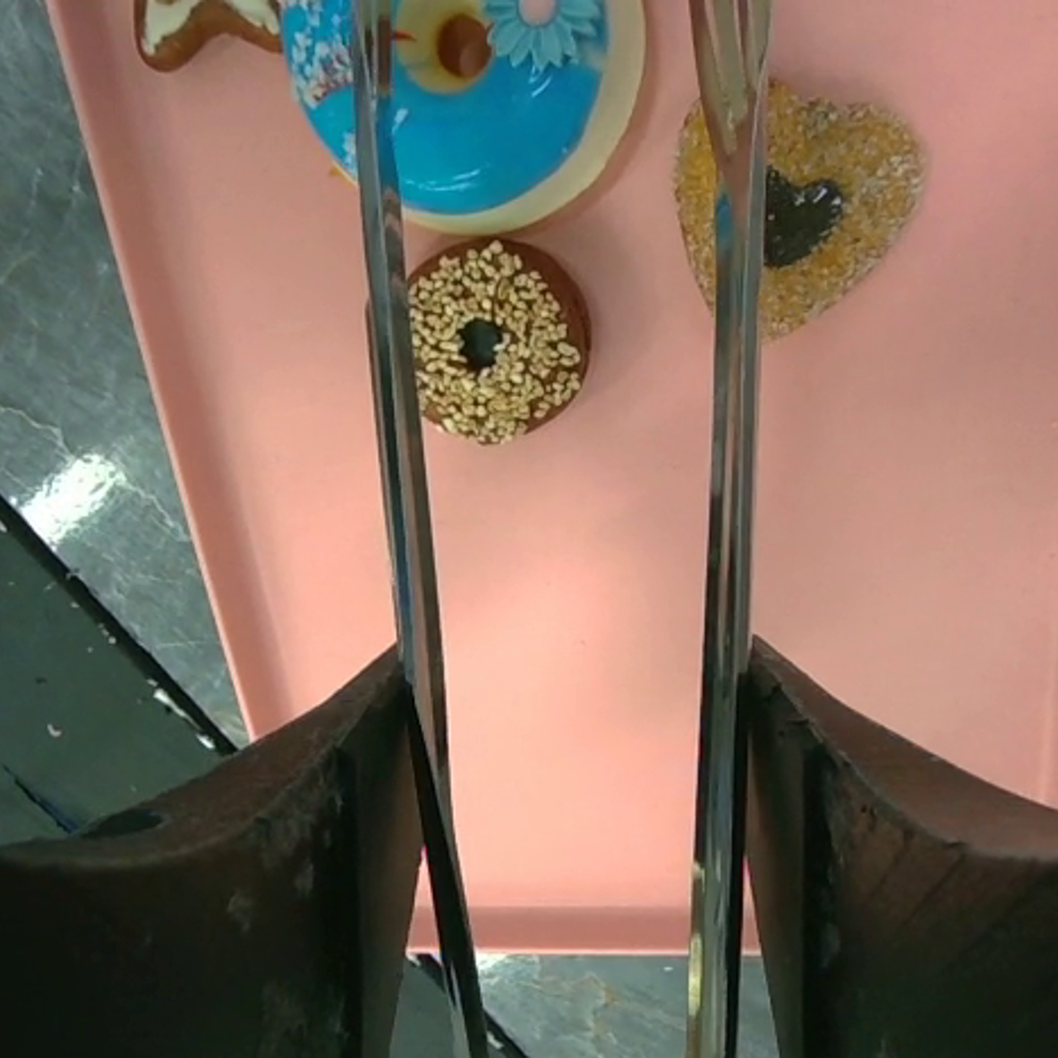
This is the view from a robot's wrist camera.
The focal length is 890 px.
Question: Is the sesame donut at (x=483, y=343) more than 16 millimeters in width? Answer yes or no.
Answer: yes

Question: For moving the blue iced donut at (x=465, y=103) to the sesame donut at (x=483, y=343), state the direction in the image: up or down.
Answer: down

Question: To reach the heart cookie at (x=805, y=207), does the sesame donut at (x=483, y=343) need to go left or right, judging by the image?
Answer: right

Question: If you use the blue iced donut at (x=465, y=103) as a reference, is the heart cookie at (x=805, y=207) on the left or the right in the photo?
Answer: right

